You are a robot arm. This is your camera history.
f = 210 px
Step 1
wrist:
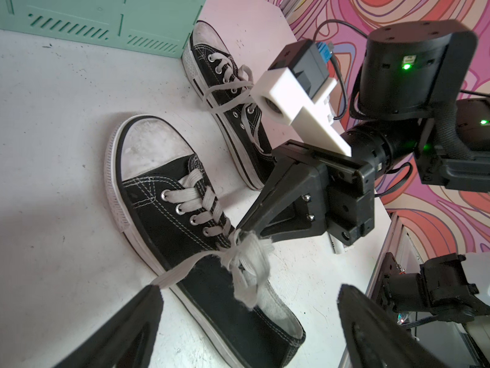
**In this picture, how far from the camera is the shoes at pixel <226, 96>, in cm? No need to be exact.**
28

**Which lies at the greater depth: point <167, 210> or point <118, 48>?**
point <118, 48>

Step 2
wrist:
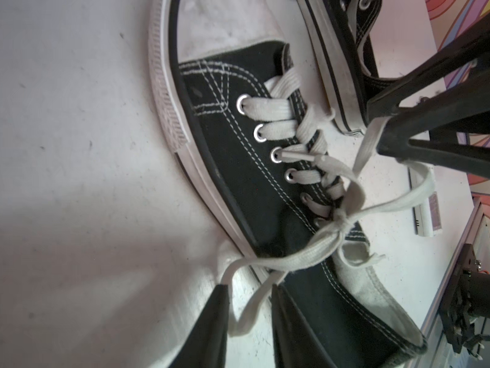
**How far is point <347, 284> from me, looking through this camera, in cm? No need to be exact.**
14

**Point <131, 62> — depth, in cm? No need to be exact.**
10

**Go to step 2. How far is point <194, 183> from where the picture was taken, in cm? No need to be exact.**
11

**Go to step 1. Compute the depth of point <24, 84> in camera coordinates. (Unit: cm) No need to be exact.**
17

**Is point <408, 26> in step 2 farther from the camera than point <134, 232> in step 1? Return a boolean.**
True

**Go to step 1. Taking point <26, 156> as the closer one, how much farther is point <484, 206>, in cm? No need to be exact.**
34

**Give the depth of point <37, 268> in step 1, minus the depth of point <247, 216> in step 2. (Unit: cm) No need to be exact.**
3

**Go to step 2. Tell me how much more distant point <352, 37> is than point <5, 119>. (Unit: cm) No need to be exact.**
9

